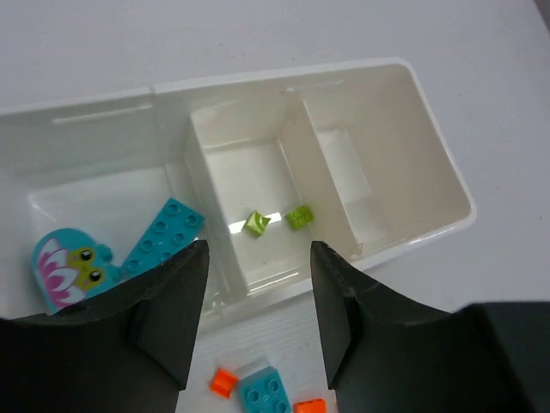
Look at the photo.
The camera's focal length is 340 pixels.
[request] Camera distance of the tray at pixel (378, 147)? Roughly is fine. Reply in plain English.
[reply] The distance from the camera to the tray at pixel (378, 147) is 31 cm.
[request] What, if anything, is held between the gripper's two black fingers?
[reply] The gripper is not holding anything.
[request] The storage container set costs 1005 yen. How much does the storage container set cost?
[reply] 1005 yen
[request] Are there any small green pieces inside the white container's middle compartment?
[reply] Yes, there are small green pieces in the middle compartment.
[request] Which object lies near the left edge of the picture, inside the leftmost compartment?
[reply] It is a rounded blue toy block decorated with eyes and a pink-and-white petal pattern.
